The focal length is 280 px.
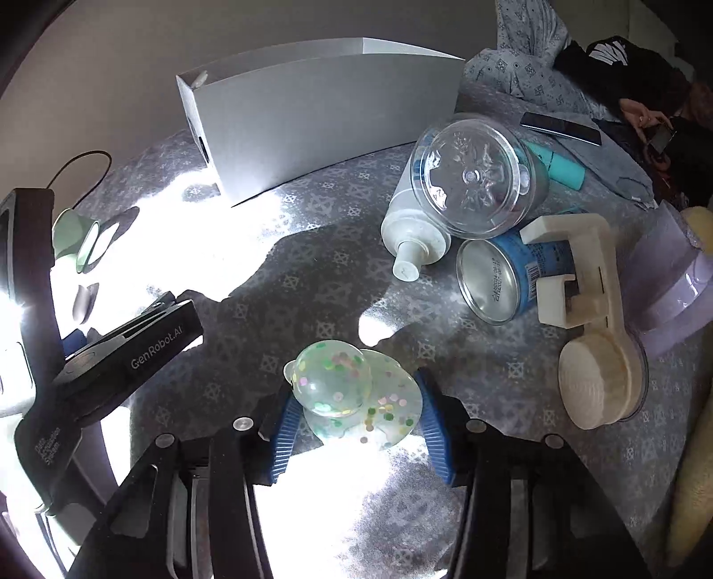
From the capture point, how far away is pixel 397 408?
0.327 feet

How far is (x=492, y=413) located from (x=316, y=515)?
9.8cm

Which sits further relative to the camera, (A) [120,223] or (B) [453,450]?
(A) [120,223]

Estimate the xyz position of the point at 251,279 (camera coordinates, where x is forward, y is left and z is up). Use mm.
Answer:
(163, 56, 19)

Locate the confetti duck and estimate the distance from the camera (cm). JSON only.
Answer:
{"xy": [352, 392], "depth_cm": 9.4}

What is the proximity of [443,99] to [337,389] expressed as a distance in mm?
323

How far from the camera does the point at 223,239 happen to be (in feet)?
0.603

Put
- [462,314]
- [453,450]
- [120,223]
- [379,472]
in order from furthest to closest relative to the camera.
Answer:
[120,223] > [462,314] > [379,472] > [453,450]

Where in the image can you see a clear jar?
[473,174]

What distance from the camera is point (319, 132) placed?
0.201 m

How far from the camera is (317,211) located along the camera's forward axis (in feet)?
0.643

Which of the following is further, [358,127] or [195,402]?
[358,127]

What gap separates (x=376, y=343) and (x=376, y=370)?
0.032m

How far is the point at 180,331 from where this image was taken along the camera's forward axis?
11.3cm

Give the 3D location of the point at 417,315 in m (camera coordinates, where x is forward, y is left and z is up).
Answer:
(0.147, -0.040, -0.003)

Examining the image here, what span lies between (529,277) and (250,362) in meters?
0.150

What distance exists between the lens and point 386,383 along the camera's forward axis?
0.342ft

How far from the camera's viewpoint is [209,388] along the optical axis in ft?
0.417

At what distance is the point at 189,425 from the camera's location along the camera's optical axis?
0.383 feet
